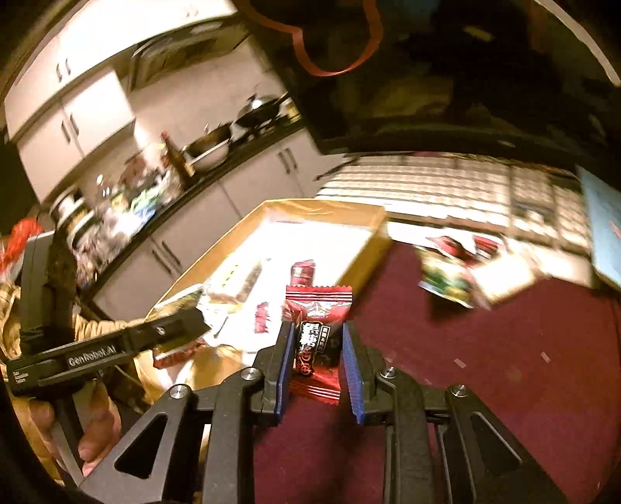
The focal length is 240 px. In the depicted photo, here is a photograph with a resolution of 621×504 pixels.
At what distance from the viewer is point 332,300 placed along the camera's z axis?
0.129m

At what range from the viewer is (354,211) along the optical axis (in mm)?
295

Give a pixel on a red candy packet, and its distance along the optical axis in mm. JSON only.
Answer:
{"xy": [316, 333], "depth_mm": 118}

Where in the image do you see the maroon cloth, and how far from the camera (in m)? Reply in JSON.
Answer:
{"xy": [505, 368], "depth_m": 0.127}

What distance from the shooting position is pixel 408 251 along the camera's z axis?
25.5 centimetres

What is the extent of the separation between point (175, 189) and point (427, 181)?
0.985m

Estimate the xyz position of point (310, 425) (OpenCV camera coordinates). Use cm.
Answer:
(-0.4, 12.7, 15.8)

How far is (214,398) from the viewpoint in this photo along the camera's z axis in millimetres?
66

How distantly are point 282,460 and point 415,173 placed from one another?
0.365 meters

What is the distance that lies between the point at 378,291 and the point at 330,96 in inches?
12.96

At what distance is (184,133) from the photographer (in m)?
1.172

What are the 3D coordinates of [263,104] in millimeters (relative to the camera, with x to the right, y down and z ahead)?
(-309, -955, 1168)

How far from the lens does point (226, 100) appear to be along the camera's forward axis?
1.284 m

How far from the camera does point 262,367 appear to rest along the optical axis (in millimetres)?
82

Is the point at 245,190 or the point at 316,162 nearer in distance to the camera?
the point at 245,190

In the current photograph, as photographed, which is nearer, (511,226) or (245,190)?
(511,226)

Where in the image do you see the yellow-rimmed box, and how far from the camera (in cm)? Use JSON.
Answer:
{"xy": [361, 264], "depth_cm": 22.9}

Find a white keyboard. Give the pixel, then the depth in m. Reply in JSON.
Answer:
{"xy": [446, 175], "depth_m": 0.271}

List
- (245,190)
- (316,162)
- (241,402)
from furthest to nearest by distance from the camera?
1. (316,162)
2. (245,190)
3. (241,402)

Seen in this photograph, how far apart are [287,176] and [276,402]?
124.9 centimetres

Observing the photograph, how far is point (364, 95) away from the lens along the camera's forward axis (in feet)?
0.981
